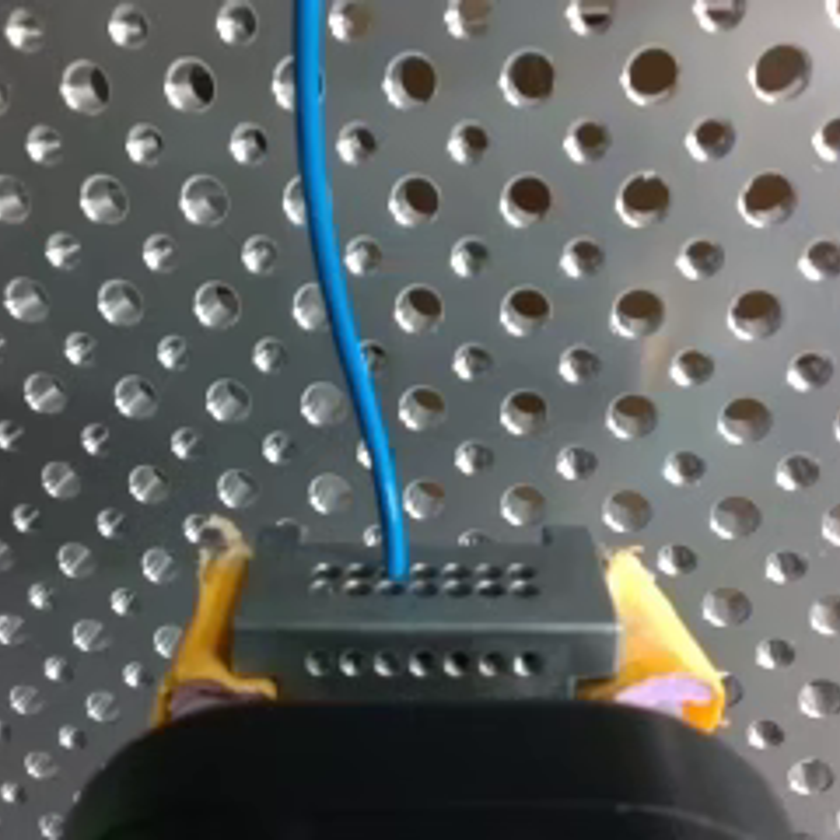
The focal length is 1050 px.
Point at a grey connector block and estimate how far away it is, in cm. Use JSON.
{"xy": [491, 628], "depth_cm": 11.5}
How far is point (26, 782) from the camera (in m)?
0.268
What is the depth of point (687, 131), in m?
0.176
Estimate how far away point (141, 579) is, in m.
0.235
